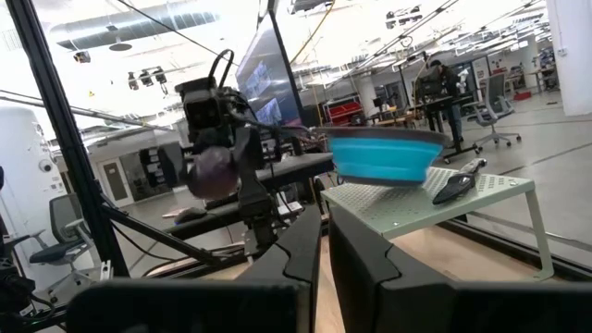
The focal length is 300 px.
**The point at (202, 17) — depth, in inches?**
123.8 inches or so.

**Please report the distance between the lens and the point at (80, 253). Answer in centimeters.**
353.9 centimeters, roughly.

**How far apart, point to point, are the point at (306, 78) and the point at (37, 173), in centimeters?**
About 352.6 centimeters, straight-line.

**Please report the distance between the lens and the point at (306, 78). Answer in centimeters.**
The depth is 431.3 centimeters.

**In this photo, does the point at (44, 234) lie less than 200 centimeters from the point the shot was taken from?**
No.

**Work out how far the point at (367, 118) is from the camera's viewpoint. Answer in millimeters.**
Depth: 4516 millimeters.

